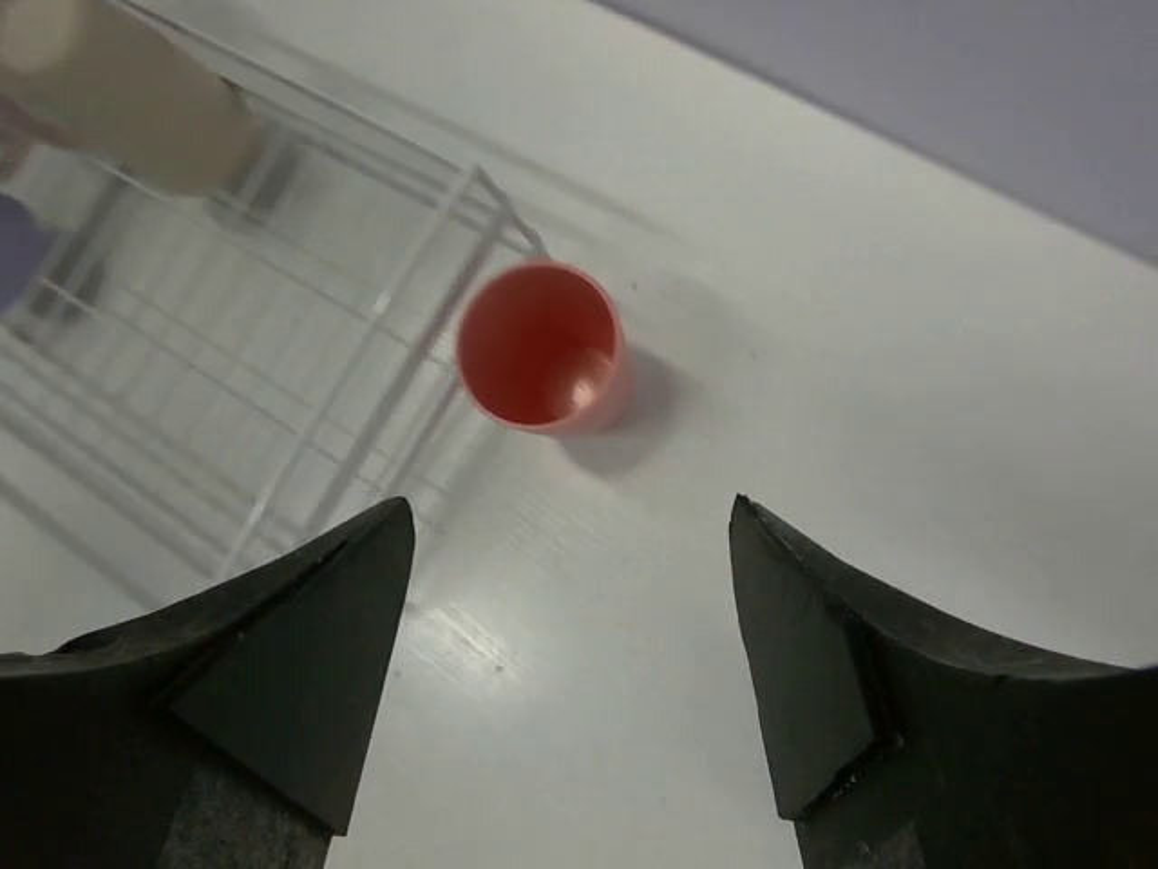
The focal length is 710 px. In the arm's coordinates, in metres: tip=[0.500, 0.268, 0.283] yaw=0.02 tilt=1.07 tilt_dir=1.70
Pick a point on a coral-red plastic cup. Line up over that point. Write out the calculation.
Coral-red plastic cup: pixel (545, 366)
Where the gripper would land: (679, 547)
Error right in the picture ≈ -0.072 m
Error up in the picture ≈ 0.102 m
Picture right, in the arm's axes = (cos(yaw), sin(yaw)) = (cos(0.02), sin(0.02)) = (1.000, 0.020)
Picture up, in the arm's axes = (-sin(yaw), cos(yaw)) = (-0.020, 1.000)
Move = error right × picture right + error up × picture up = -0.072 × (1.000, 0.020) + 0.102 × (-0.020, 1.000) = (-0.074, 0.101) m
Goal = tip + move = (0.500, 0.268) + (-0.074, 0.101) = (0.426, 0.369) m
Length of the move = √((-0.074)² + 0.101²) = 0.125 m
Lined up before the move (within 0.02 m)? 0.125 ≥ 0.02, so no
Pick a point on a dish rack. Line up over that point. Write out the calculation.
Dish rack: pixel (246, 384)
Where the gripper would land: (679, 547)
Error right in the picture ≈ -0.286 m
Error up in the picture ≈ 0.109 m
Picture right, in the arm's axes = (cos(yaw), sin(yaw)) = (cos(0.02), sin(0.02)) = (1.000, 0.020)
Picture up, in the arm's axes = (-sin(yaw), cos(yaw)) = (-0.020, 1.000)
Move = error right × picture right + error up × picture up = -0.286 × (1.000, 0.020) + 0.109 × (-0.020, 1.000) = (-0.288, 0.103) m
Goal = tip + move = (0.500, 0.268) + (-0.288, 0.103) = (0.212, 0.371) m
Length of the move = √((-0.288)² + 0.103²) = 0.306 m
Lined up before the move (within 0.02 m)? 0.306 ≥ 0.02, so no
